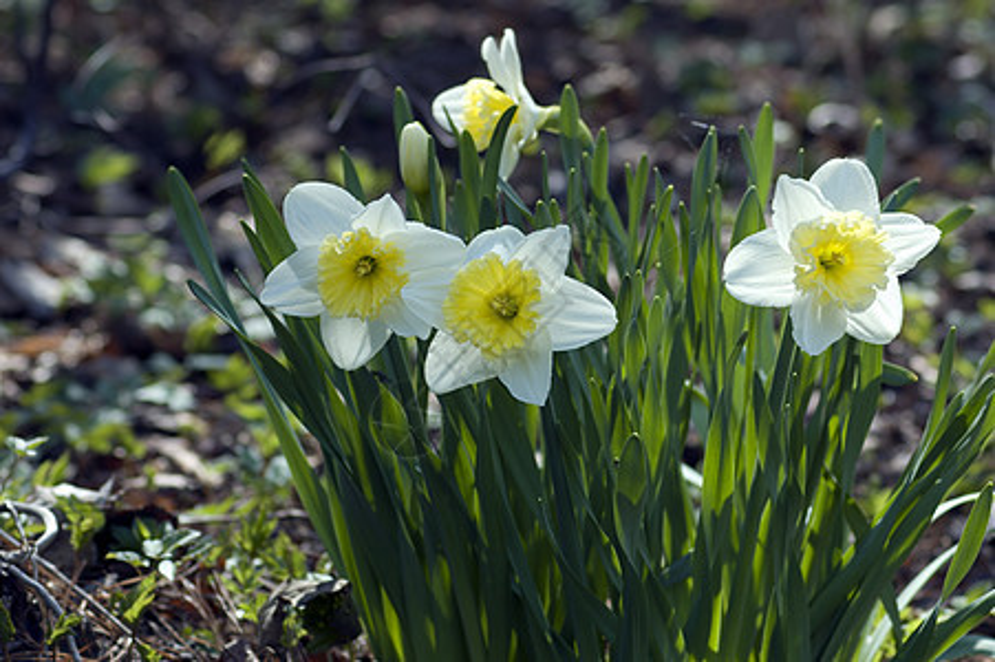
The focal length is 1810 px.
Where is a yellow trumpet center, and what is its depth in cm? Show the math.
Pixel: (493, 305)
Edges: (475, 345), (512, 261)
Size in pixels = sqrt((512 - 475)**2 + (345 - 261)**2) = 92 px
True size ~ 3.7 cm
Distance = focal length * true size / size in pixels = 1810 * 3.7 / 92 = 72.8 cm
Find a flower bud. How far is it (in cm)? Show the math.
Pixel: (415, 157)
Edges: (413, 122), (415, 193)
Size in pixels = sqrt((415 - 413)**2 + (193 - 122)**2) = 71 px
True size ~ 3.2 cm
Distance = focal length * true size / size in pixels = 1810 * 3.2 / 71 = 81.6 cm
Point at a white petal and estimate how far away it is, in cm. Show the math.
Pixel: (429, 270)
Edges: (426, 323), (431, 228)
Size in pixels = sqrt((431 - 426)**2 + (323 - 228)**2) = 95 px
True size ~ 3.9 cm
Distance = focal length * true size / size in pixels = 1810 * 3.9 / 95 = 74.3 cm
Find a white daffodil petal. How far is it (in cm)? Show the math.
Pixel: (318, 212)
Edges: (285, 219), (360, 204)
Size in pixels = sqrt((360 - 285)**2 + (219 - 204)**2) = 76 px
True size ~ 3.3 cm
Distance = focal length * true size / size in pixels = 1810 * 3.3 / 76 = 78.6 cm
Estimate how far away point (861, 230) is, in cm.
75.6
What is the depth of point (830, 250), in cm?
75.3
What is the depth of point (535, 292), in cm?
74.2
